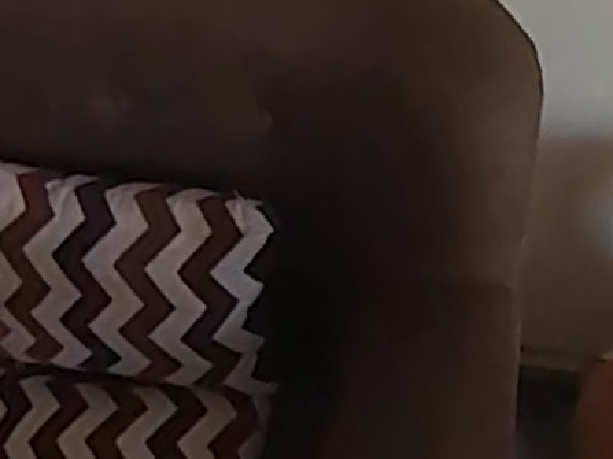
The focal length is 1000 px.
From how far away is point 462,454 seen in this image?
0.92m

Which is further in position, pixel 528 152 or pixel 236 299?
pixel 236 299

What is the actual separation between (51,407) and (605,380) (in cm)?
64.6

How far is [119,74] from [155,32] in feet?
0.22

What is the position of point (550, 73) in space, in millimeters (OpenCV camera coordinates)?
(253, -162, 1045)

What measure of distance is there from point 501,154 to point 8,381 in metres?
0.65

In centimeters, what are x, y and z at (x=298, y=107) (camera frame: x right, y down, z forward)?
(-0.8, -11.6, 95.1)

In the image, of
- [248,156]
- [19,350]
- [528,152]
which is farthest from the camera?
[19,350]

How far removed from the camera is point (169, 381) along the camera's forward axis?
111.5cm

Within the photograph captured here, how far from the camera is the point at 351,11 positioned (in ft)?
2.95

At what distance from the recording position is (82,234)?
1.01m

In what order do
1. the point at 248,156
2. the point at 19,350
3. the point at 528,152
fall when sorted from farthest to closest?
the point at 19,350
the point at 248,156
the point at 528,152

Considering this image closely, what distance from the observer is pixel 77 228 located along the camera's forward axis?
1006mm

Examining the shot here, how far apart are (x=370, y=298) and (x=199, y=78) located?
0.884 ft

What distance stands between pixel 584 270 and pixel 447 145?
0.46m

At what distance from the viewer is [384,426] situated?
947mm

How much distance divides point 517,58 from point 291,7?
8.24 inches

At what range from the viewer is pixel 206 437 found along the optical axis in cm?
109.1

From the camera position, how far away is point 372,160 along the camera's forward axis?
3.083 feet

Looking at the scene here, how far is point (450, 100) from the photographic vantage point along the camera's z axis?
890 millimetres

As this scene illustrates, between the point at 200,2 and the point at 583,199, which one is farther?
the point at 583,199

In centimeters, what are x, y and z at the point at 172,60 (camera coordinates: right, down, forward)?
(-13.1, -16.4, 97.2)

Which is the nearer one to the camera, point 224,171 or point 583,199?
point 224,171
